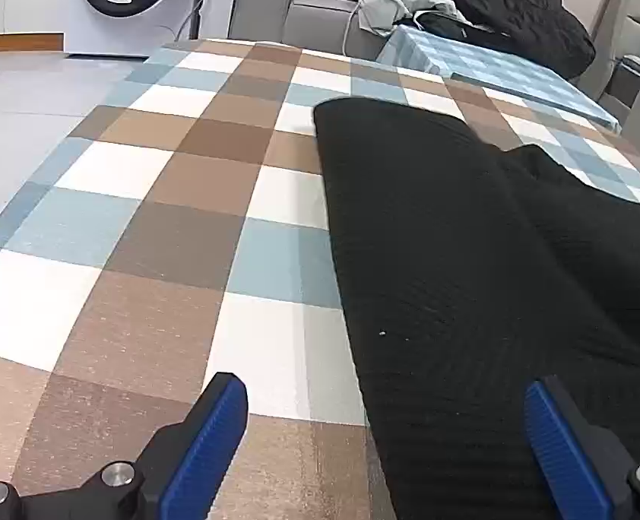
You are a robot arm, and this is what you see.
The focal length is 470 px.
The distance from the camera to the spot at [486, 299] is 203 mm.
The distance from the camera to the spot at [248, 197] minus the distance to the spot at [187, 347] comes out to 93 mm.
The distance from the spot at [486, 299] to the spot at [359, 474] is 98 mm.
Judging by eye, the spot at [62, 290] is 196 mm from the camera.
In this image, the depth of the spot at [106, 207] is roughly 250 mm.
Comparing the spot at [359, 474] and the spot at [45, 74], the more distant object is the spot at [45, 74].
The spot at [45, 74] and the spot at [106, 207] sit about 1881 mm from each other.
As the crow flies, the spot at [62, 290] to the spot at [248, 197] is 127 mm.
